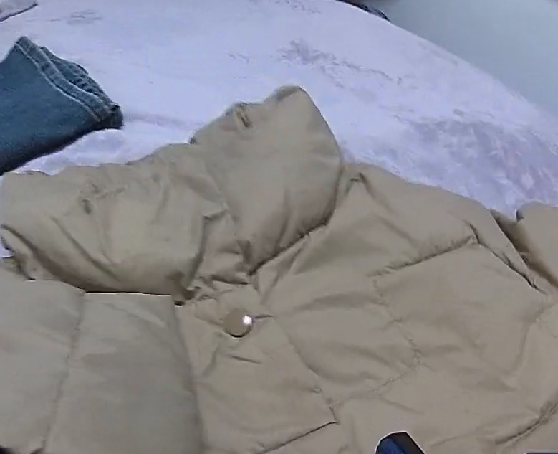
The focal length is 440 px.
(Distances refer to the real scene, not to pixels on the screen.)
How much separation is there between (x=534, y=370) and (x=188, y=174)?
0.252 metres

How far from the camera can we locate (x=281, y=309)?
254 millimetres

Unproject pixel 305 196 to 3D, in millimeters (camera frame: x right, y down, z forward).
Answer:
(17, -20, 285)

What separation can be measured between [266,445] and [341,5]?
1.018 m

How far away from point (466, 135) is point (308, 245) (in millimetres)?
360

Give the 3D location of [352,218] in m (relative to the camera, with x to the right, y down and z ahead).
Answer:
(0.049, -0.007, 0.292)

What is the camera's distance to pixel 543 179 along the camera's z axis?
18.88 inches

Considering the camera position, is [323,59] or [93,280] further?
[323,59]

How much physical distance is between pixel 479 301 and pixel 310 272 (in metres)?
0.116

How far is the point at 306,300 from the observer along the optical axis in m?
0.260

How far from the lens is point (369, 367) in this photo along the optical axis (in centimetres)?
23.3

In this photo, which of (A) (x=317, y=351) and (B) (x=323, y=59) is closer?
(A) (x=317, y=351)

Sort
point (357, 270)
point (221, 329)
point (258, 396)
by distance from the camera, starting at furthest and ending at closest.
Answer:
point (357, 270), point (221, 329), point (258, 396)

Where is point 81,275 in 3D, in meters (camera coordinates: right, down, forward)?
(-0.110, 0.025, 0.229)

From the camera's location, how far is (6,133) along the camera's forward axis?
0.380 metres

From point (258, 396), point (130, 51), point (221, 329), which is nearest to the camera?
point (258, 396)

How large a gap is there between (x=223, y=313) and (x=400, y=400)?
110 millimetres

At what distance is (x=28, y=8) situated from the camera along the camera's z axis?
3.080 ft

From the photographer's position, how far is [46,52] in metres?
0.497

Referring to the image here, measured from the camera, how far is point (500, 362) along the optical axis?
0.780ft

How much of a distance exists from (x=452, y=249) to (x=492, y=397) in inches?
4.31

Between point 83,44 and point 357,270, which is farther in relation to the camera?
point 83,44

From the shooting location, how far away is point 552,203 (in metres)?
0.447
